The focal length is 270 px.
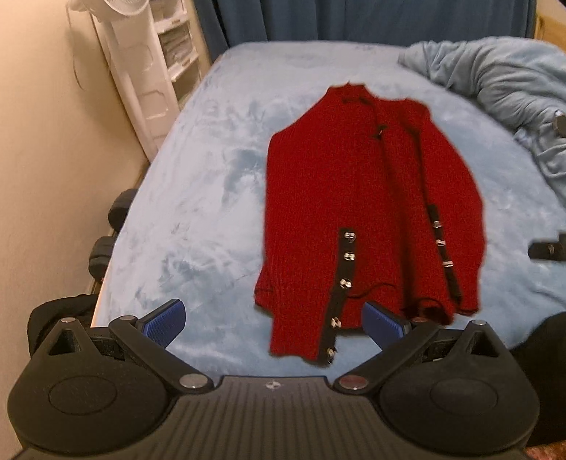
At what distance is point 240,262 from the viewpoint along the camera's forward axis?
1.188 feet

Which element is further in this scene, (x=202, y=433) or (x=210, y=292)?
(x=210, y=292)

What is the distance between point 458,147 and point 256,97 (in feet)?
1.86

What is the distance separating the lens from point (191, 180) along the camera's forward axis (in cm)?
48.9

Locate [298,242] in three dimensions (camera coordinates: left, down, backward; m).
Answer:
(-0.020, 0.015, -0.347)

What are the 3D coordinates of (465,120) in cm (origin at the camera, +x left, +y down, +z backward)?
(-55.4, -33.4, -63.0)

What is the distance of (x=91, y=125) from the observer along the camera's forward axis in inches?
30.48

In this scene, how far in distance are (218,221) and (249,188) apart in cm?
8.5

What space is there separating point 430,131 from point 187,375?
0.64 meters

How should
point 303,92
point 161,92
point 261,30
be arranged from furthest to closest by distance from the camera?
point 261,30, point 161,92, point 303,92

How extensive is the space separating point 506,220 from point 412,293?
1.034ft

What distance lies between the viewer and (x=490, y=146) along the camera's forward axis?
545 millimetres

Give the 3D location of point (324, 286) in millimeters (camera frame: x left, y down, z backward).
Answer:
(-48, 64, -302)

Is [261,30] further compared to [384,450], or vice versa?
[261,30]

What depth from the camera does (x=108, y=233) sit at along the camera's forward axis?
0.90 meters

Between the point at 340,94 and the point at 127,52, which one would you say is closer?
the point at 340,94

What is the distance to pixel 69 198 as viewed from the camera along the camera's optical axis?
0.69 m

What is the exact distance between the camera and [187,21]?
1015 millimetres

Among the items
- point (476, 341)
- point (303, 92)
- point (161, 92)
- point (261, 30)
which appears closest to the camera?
point (476, 341)

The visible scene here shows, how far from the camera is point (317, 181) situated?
1.396ft

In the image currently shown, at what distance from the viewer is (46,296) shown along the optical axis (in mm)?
553

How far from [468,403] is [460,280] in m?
0.34

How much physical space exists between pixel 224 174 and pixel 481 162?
58.6cm
